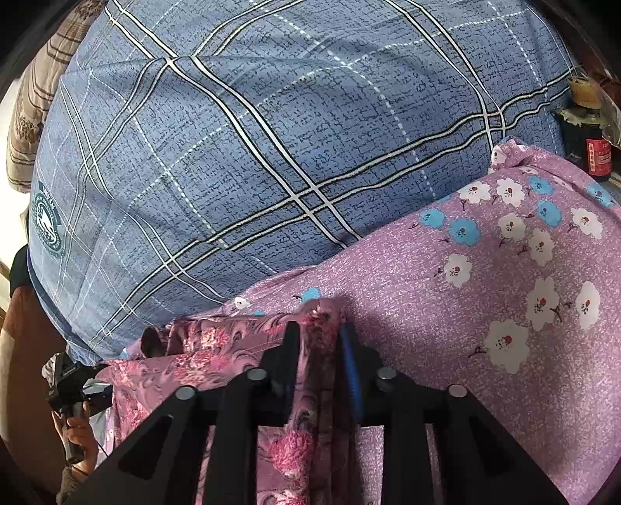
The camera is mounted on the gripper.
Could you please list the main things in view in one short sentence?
There are several patterned fabrics, a dark jar with a red label, black gripper jaws, and a hand holding a black device.
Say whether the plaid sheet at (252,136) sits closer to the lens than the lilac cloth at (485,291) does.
No.
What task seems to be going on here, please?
Handling or folding fabric
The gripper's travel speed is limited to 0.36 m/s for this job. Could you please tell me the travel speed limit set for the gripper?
0.36 m/s
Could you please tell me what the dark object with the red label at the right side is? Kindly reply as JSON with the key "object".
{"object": "jar or bottle"}
